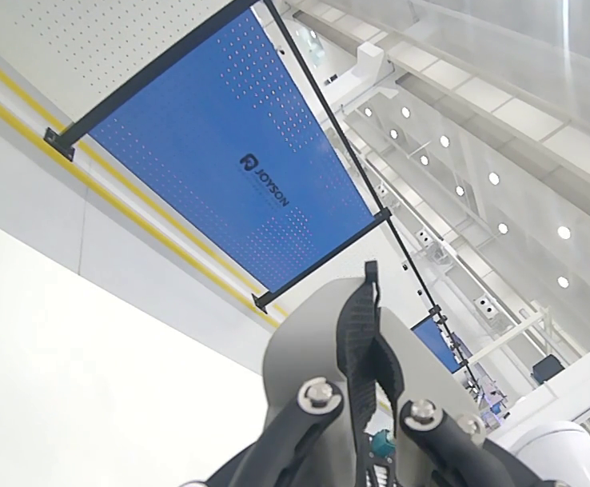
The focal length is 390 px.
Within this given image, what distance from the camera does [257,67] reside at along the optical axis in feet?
6.353

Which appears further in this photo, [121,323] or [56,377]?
[121,323]

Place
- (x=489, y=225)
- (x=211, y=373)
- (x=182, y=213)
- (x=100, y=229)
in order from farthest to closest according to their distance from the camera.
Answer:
(x=489, y=225)
(x=182, y=213)
(x=100, y=229)
(x=211, y=373)

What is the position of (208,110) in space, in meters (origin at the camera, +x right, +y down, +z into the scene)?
(-0.393, -0.611, 2.006)

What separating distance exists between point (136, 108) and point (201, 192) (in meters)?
0.489

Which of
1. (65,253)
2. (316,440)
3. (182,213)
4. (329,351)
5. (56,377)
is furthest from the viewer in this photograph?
(182,213)

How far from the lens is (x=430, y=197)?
6.247 metres

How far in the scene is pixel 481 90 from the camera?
4.765 meters

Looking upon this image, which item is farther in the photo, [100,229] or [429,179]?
[429,179]

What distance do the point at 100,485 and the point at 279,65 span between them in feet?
6.365

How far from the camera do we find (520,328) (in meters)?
4.916

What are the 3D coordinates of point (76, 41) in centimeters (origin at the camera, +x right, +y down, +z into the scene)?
(-83.4, -76.7, 174.2)

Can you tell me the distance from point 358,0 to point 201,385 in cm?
744.1

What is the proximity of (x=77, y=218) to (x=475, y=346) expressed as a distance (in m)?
5.231

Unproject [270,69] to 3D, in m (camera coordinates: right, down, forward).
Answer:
(-0.102, -0.793, 1.953)

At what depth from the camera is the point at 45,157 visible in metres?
1.799

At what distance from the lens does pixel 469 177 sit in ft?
18.996

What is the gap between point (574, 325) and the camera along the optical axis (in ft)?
15.172

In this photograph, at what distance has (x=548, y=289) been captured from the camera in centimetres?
502.6

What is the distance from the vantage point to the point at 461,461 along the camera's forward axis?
0.213 ft

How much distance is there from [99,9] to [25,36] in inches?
11.46

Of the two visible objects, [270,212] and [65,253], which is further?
[270,212]

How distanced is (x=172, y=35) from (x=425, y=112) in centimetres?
531.8
